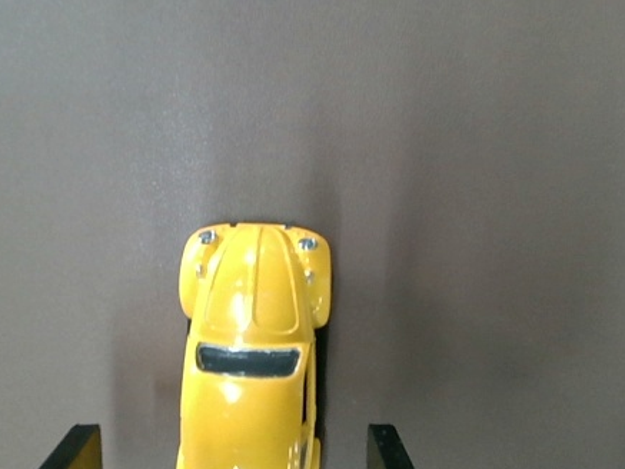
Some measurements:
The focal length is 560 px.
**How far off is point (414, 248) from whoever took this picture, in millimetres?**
About 184 millimetres

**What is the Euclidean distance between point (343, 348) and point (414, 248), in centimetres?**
About 4.0 centimetres

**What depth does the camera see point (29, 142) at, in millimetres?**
About 179 millimetres

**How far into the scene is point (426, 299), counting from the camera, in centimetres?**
About 18.6 centimetres

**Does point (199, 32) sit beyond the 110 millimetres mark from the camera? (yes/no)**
Yes

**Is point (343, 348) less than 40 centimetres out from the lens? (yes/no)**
Yes

